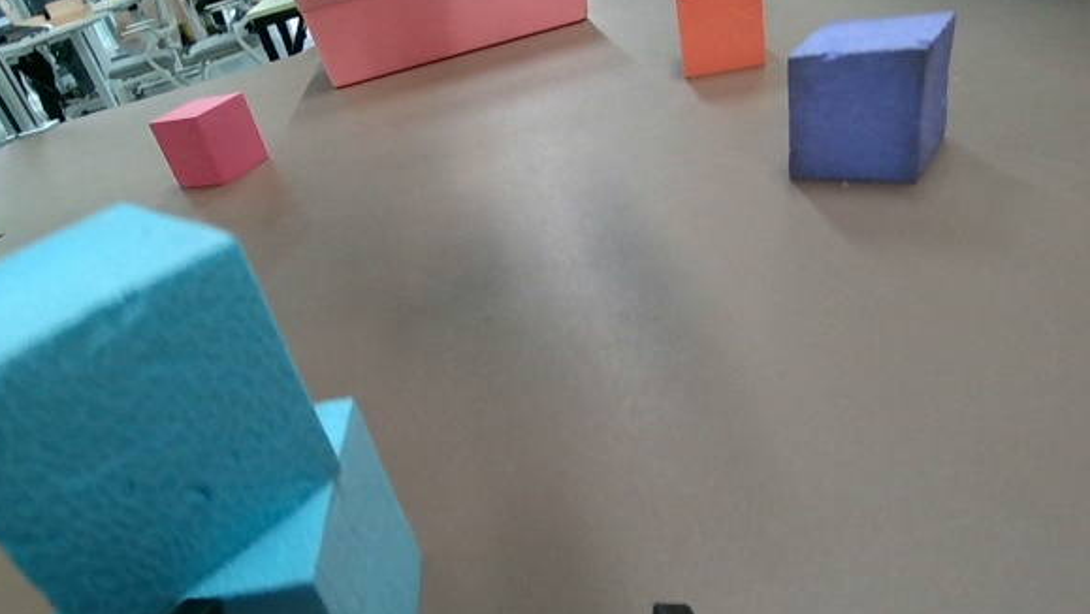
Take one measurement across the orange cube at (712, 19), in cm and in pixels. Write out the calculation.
Real size ≈ 6.0 cm
Opposite edges: (678, 23), (762, 14)
Size in pixels = sqrt((762 - 678)^2 + (23 - 14)^2) = 84 px
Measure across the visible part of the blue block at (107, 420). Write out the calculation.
Real size ≈ 7.9 cm
Opposite edges: (20, 253), (192, 584)
Size in pixels = sqrt((192 - 20)^2 + (584 - 253)^2) = 373 px
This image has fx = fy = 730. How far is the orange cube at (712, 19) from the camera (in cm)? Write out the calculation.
Distance = focal length * real size / size in pixels = 730 * 6.0 / 84 = 52.1 cm
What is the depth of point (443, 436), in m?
0.27
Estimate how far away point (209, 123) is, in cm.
61.1
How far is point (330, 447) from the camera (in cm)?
16.2
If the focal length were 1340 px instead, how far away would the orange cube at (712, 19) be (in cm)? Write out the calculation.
Distance = focal length * real size / size in pixels = 1340 * 6.0 / 84 = 95.7 cm
